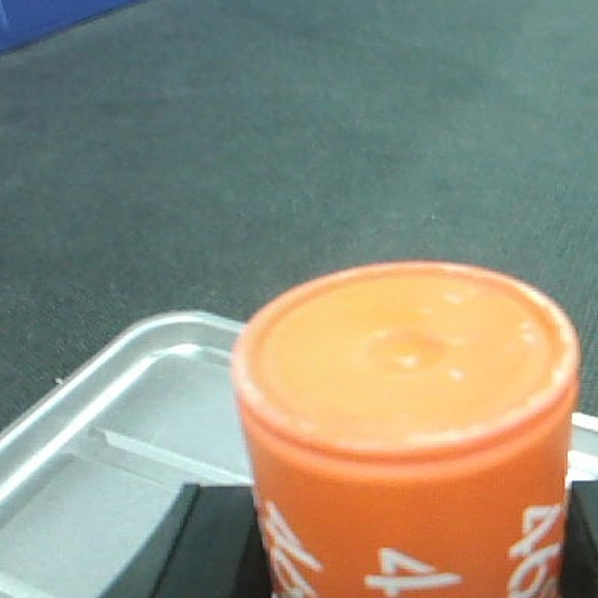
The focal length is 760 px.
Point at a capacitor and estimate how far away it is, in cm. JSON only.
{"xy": [408, 446], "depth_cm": 7.2}
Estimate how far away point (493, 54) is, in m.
0.456
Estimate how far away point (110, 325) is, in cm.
23.6
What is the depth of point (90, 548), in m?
0.168
